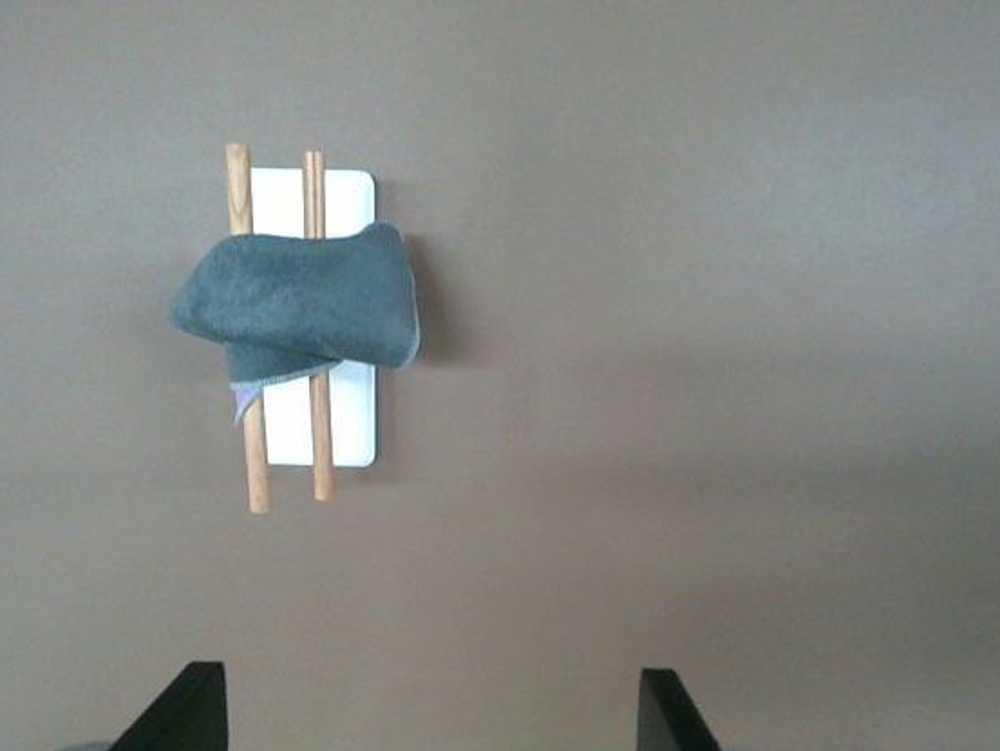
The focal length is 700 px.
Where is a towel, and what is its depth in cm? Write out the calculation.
Pixel: (295, 306)
Edge pixels: (207, 338), (411, 270)
Size in pixels = sqrt((411 - 207)^2 + (338 - 270)^2) = 215 px
Actual size ≈ 14.3 cm
Distance = focal length * actual size / size in pixels = 700 * 14.3 / 215 = 46.6 cm
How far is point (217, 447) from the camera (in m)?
0.61
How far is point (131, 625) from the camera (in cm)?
64.6
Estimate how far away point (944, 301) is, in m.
0.58
